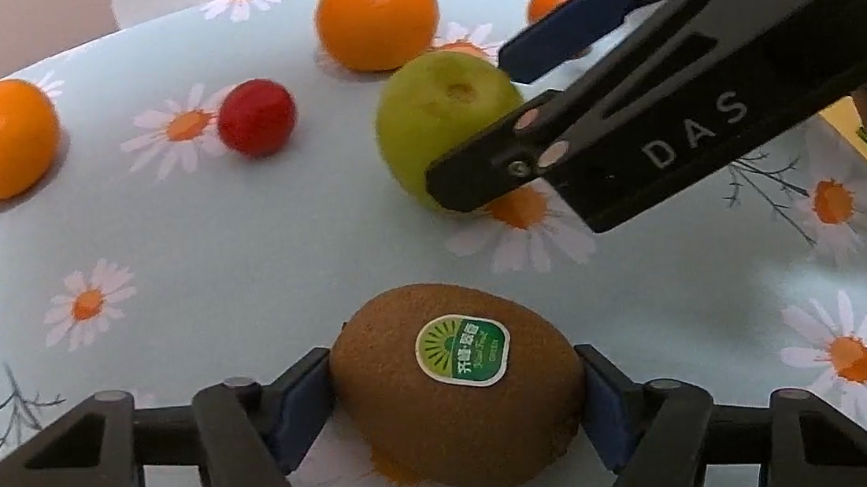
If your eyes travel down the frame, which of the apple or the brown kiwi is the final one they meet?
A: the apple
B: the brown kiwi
B

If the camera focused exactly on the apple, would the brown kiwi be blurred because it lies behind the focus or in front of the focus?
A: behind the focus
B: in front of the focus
B

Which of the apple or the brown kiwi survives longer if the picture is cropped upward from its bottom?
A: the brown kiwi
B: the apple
B

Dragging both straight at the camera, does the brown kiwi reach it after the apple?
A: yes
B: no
B

